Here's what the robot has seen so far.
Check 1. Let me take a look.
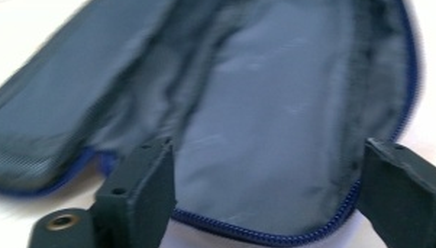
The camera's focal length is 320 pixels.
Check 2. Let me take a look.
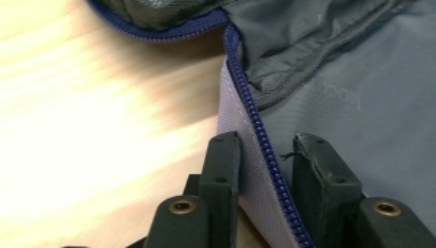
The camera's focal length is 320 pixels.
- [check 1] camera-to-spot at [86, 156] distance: 6.8 inches.
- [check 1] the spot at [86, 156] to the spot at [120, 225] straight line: 4.5 inches.
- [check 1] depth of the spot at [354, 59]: 8.0 inches.
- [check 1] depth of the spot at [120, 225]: 2.8 inches.
